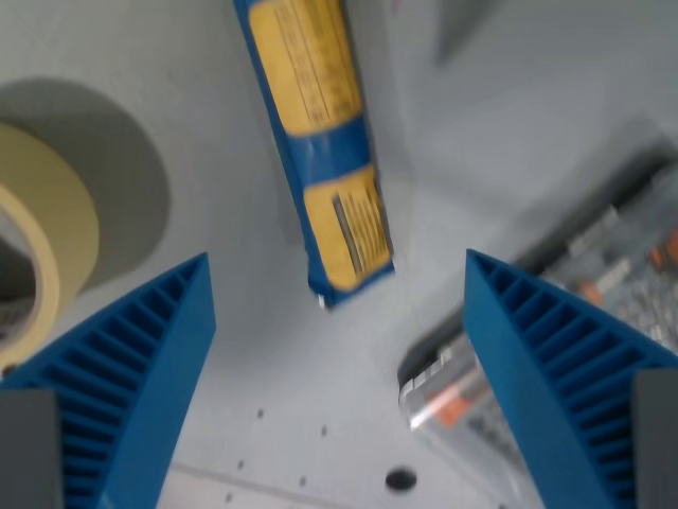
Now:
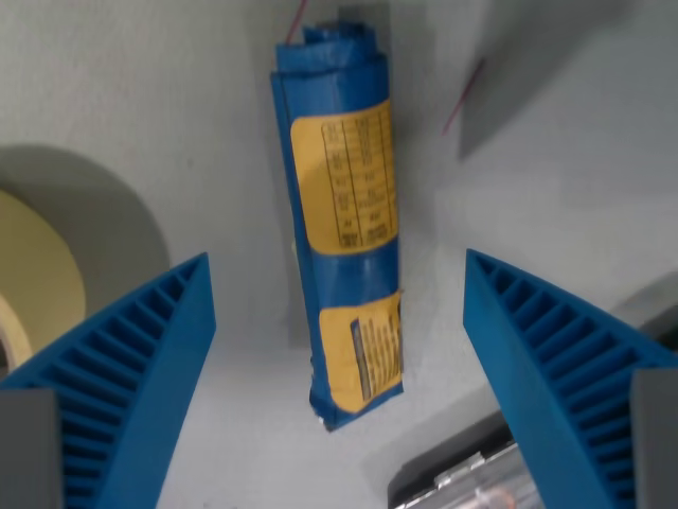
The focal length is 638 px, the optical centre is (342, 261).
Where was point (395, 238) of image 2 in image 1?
[361, 114]
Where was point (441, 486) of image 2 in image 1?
[443, 362]
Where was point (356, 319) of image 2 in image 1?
[336, 194]
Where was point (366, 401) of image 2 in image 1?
[358, 277]
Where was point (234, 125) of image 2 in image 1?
[204, 34]
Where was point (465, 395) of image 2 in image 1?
[454, 270]
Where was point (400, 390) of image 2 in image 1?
[392, 269]
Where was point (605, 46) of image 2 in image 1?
out of view
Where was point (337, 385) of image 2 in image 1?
[330, 264]
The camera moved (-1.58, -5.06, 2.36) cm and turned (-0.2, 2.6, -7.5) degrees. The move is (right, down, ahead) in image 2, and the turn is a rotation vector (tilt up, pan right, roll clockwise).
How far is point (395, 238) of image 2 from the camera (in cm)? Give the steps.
In image 1: (361, 114)
Lens distortion: small
Corrected for the turn = (361, 114) rotated by (0.2, -2.6, 7.5) degrees = (351, 114)
Shift in y = 114 - 238 = -124 px
Pixels from centre = 114 - 261 = -147 px
Depth = (focal length × move down - pixels from centre × move ahead) / shift = (638 × (-5.06) - (-147) × 2.36) / (-124) = (-3228.28 - (-346.92)) / (-124) = -2881.36 / (-124) = 23.2 cm
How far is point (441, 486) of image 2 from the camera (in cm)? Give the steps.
In image 1: (443, 362)
Lens distortion: small
Corrected for the turn = (443, 362) rotated by (0.2, -2.6, 7.5) degrees = (400, 370)
Shift in y = 370 - 486 = -116 px
Pixels from centre = 370 - 261 = 109 px
Depth = (focal length × move down - pixels from centre × move ahead) / shift = (638 × (-5.06) - 109 × 2.36) / (-116) = (-3228.28 - 257.24) / (-116) = -3485.52 / (-116) = 30.0 cm
